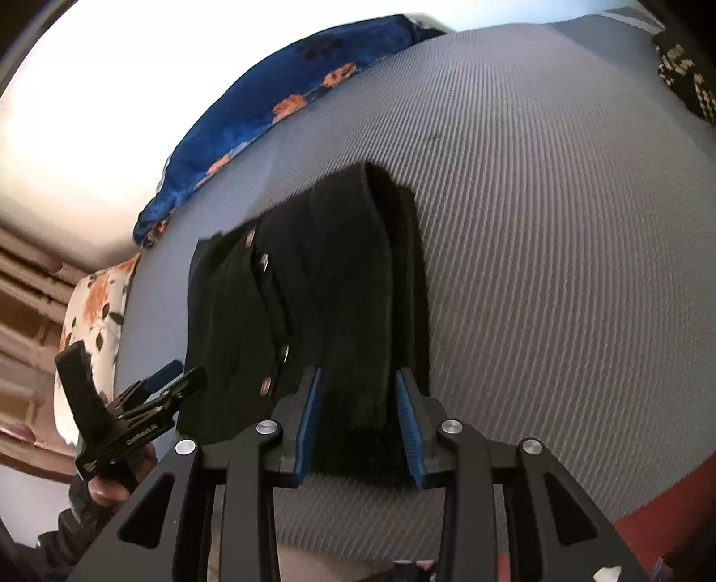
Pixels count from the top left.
what is distance of pixel (487, 432) to the camera
Use inches. Answer: About 4.9 in
What's the camera depth reading for pixel (225, 109) in inches? Answer: About 14.3 in
Figure out whether pixel (366, 526) or pixel (540, 129) is nearer the camera. Answer: Pixel (366, 526)
Distance of pixel (506, 430) from the lens in inches? Answer: About 4.7 in
From where this photo was taken, how far away is pixel (399, 106) in inches? Answer: About 10.0 in
Pixel (463, 498) — depth in inches? Answer: About 2.0 in
